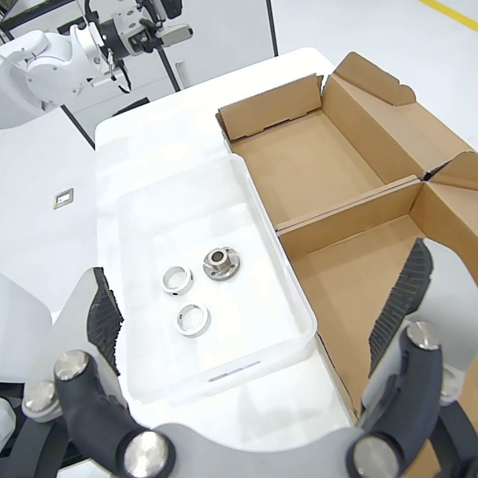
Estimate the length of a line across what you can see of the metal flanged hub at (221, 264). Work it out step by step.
True span ≈ 4.9 cm
Edges: (208, 254), (234, 273)
Span in pixels = sqrt((234 - 208)^2 + (273 - 254)^2) = 32 px
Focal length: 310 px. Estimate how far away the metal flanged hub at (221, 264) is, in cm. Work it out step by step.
Distance from the camera = focal length * true span / span in pixels = 310 * 4.9 / 32 = 47.5 cm
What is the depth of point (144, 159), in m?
0.651
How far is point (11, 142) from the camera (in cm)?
214.0
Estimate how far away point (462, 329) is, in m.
0.080
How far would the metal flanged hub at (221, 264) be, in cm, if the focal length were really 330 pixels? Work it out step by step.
Distance from the camera = focal length * true span / span in pixels = 330 * 4.9 / 32 = 50.5 cm
